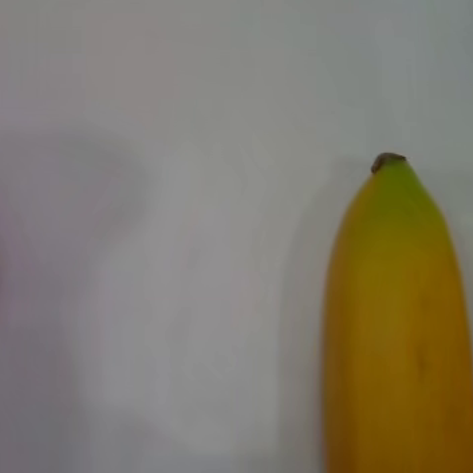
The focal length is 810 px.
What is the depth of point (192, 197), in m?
0.243
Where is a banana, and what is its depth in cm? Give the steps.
Position in the image: (398, 371)
Opposite edges: (324, 324), (466, 317)
Span in the image = √((466 - 324)² + (324 - 317)²) = 142 px
Actual span ≈ 3.4 cm
Depth = focal length · actual span / span in the image = 810 · 3.4 / 142 = 19.4 cm
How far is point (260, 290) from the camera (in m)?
0.233
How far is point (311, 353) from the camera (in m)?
0.227
